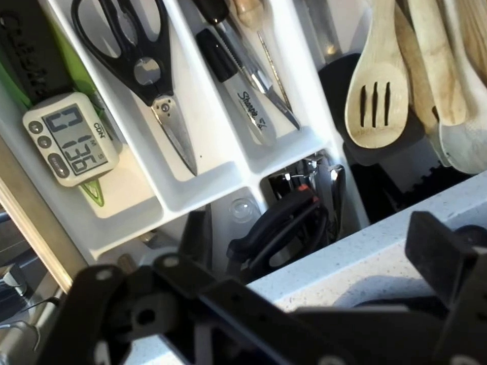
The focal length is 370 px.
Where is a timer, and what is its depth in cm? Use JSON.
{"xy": [71, 139], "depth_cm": 35.7}
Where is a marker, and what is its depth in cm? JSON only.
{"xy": [245, 97], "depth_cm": 38.3}
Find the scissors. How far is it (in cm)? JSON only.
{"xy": [146, 71], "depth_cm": 36.1}
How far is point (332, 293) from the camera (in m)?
0.304
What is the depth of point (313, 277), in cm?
30.5
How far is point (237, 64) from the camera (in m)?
0.379
